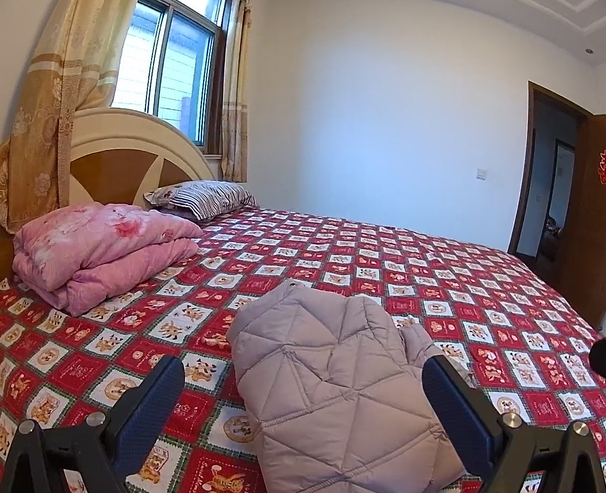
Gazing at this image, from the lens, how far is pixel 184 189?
1.294 meters

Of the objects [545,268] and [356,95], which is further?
[545,268]

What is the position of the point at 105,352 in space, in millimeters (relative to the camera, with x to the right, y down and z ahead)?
(-350, 177, 396)

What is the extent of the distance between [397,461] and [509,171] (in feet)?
8.636

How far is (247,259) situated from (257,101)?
184.1 centimetres

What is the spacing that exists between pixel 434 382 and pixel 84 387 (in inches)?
18.38

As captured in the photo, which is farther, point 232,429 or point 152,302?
point 152,302

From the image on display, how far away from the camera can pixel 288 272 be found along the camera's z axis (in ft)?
2.685

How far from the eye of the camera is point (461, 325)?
60.8 cm

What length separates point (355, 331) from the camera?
14.33 inches

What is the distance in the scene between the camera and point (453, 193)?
85.24 inches

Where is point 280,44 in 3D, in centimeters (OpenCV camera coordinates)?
(-18.9, -175.4, 204.6)

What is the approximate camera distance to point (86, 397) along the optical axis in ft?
0.949

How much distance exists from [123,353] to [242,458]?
28.4 centimetres

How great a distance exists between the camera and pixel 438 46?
5.965ft

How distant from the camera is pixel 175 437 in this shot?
0.912 feet

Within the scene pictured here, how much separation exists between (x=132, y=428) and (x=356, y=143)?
2.371 meters

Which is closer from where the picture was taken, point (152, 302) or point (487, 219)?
point (152, 302)

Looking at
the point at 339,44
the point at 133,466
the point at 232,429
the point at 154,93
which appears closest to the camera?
the point at 133,466

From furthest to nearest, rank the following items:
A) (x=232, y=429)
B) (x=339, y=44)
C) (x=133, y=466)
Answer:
(x=339, y=44)
(x=232, y=429)
(x=133, y=466)

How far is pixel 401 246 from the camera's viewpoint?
1.230m

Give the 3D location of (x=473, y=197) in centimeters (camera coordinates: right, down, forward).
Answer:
(145.2, -44.8, 213.4)

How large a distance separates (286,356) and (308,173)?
2154 millimetres
